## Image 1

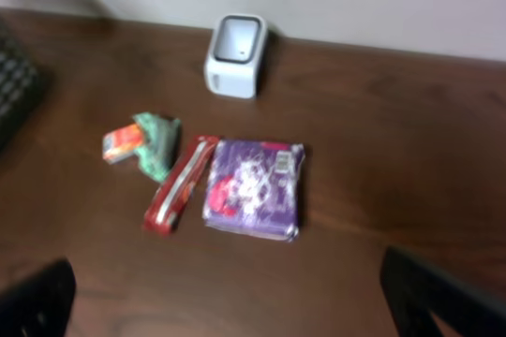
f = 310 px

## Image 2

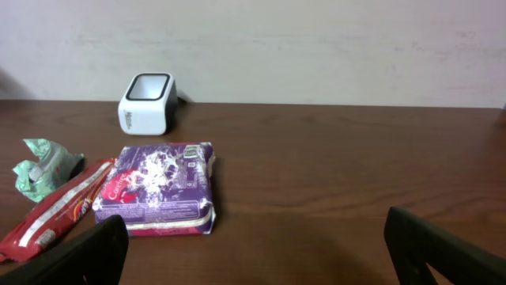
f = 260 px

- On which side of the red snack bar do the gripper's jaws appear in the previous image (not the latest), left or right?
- Right.
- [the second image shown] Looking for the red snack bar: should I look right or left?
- Left.
